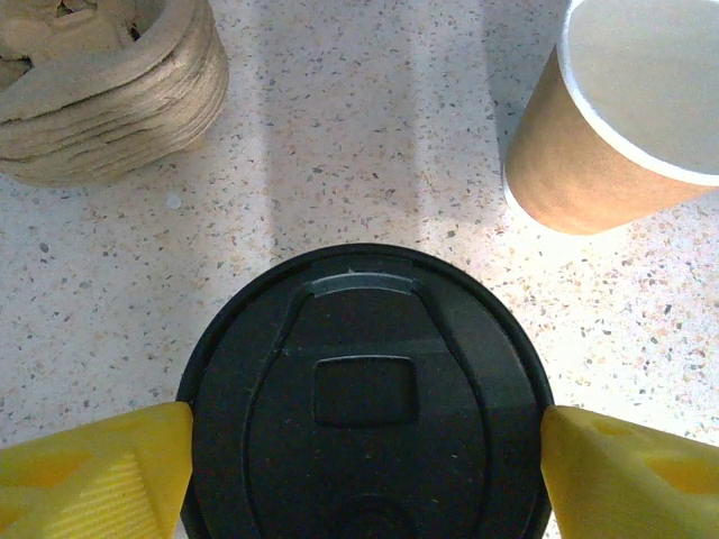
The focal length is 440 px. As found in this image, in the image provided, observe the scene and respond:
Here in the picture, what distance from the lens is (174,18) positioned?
139mm

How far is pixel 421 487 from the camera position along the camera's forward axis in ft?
0.277

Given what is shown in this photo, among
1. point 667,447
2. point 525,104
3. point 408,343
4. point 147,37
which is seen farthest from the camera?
point 525,104

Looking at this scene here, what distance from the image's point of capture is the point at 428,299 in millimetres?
95

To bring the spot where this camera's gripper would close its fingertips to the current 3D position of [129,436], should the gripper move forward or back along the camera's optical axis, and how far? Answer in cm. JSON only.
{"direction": "back", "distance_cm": 1.8}

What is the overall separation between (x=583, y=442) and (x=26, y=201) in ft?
0.829

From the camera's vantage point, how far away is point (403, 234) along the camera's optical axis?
21.5cm

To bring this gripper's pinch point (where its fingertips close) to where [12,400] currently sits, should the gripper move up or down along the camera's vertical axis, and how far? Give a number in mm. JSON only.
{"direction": "down", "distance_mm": 23}

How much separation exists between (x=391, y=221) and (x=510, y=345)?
0.430 ft

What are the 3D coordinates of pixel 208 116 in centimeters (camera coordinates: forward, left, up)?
(17.7, 6.2, 6.2)

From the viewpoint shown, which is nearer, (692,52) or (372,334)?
(372,334)

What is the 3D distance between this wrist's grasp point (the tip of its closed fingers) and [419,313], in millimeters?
27

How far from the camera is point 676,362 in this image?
20.2cm

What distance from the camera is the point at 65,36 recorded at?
18.4 cm

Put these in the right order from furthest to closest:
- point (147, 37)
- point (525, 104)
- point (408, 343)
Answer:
point (525, 104) → point (147, 37) → point (408, 343)

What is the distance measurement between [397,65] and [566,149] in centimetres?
12.4

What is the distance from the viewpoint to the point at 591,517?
0.074 m

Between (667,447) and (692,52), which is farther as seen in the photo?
(692,52)

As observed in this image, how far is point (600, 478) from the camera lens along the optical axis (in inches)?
2.79

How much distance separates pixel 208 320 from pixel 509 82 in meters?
0.202

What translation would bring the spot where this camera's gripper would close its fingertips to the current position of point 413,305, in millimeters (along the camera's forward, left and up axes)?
(2, -10, 26)

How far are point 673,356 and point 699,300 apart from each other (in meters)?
0.032

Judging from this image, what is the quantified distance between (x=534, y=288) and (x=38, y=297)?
23.3 cm

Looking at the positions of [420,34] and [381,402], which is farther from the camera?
[420,34]

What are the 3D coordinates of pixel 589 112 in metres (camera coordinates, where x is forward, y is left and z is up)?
(0.130, -0.069, 0.047)

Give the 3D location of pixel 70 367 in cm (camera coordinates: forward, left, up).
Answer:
(19.3, 12.9, -4.4)

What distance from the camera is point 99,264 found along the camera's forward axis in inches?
8.11
